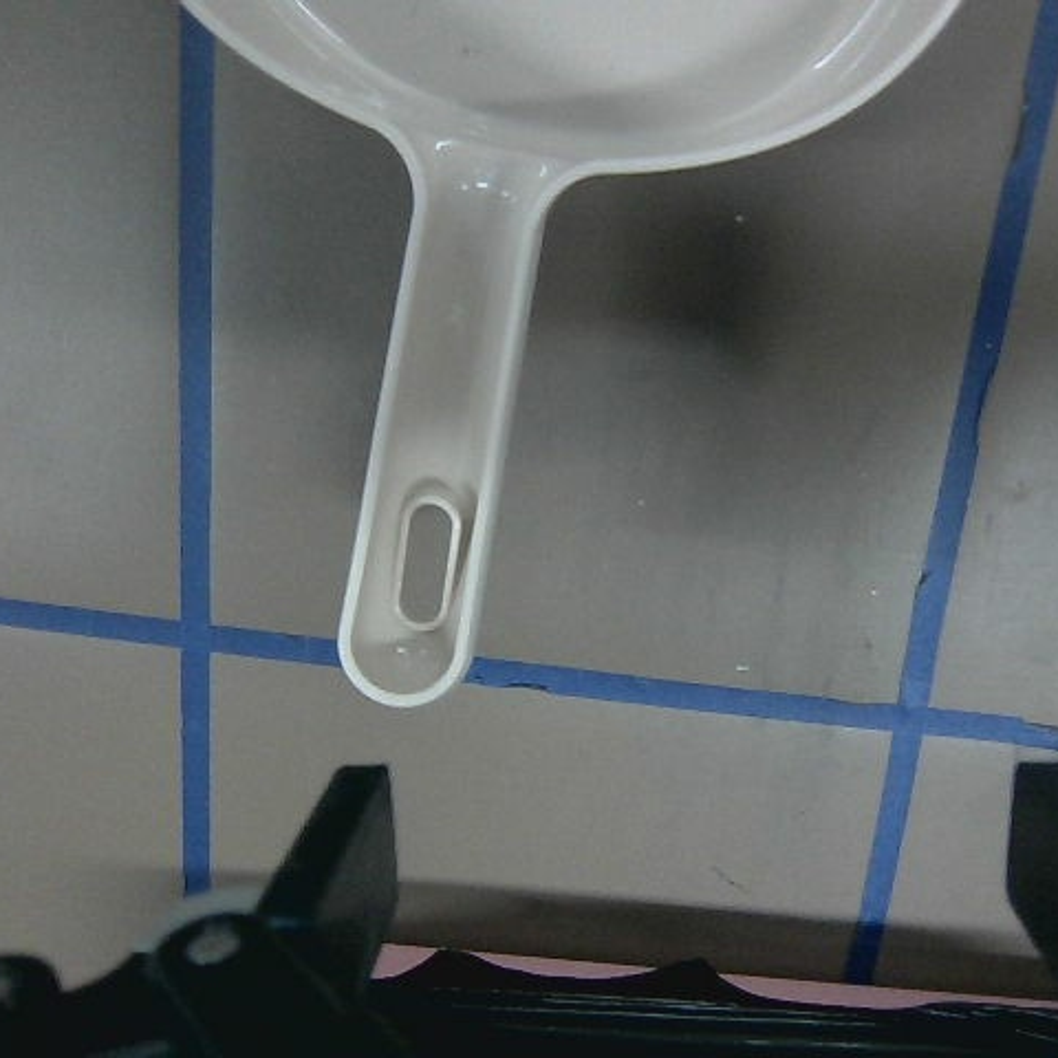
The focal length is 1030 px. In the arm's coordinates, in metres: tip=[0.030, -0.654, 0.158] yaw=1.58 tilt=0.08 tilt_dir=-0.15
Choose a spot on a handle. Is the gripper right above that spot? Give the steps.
Handle: pixel (481, 199)
Where the gripper would land: (684, 496)
Error right in the picture ≈ -0.049 m
Error up in the picture ≈ 0.088 m
Picture right, in the arm's axes = (cos(yaw), sin(yaw)) = (cos(1.58), sin(1.58)) = (-0.009, 1.000)
Picture up, in the arm's axes = (-sin(yaw), cos(yaw)) = (-1.000, -0.009)
Move = error right × picture right + error up × picture up = -0.049 × (-0.009, 1.000) + 0.088 × (-1.000, -0.009) = (-0.088, -0.050) m
Target = tip + move = (0.030, -0.654) + (-0.088, -0.050) = (-0.058, -0.704) m
Distance to move = √((-0.088)² + (-0.050)²) = 0.101 m
Lined up (within 0.02 m)? 0.101 ≥ 0.02, so no
